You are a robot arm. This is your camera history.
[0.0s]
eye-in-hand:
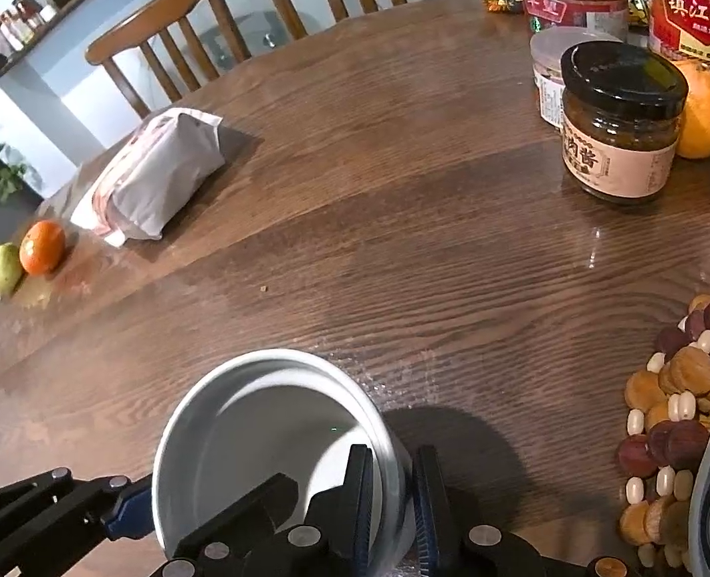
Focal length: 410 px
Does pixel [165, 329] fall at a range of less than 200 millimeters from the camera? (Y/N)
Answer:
N.
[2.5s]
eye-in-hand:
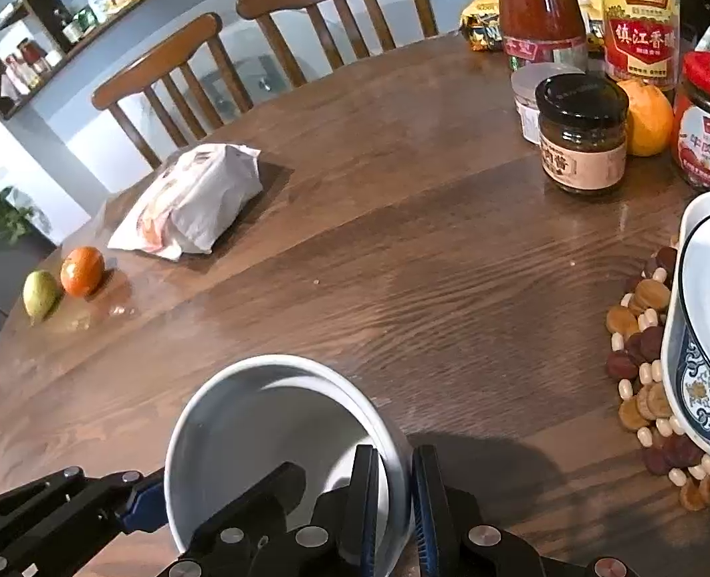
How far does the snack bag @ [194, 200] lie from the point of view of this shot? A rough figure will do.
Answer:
About 329 millimeters.
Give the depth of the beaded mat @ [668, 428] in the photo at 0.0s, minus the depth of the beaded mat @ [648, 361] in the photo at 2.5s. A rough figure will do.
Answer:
-50 millimeters.
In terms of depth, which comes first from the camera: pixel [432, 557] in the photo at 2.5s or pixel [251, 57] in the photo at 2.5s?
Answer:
Pixel [432, 557] in the photo at 2.5s.
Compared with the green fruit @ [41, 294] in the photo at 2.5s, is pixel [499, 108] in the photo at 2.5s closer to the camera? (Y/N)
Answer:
Y.
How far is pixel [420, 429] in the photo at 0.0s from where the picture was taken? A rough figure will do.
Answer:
About 159 millimeters.
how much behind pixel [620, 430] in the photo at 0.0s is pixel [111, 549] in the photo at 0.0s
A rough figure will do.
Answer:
About 49 millimeters.
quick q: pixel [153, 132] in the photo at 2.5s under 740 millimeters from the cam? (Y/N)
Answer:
N.
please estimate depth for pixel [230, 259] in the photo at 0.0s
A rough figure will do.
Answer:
About 258 millimeters.
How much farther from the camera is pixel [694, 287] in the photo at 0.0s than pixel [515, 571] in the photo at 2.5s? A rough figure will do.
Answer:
86 millimeters.
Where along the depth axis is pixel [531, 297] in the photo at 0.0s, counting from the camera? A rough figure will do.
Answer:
About 173 millimeters.
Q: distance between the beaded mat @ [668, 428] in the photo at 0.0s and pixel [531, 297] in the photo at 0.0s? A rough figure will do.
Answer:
About 86 millimeters.
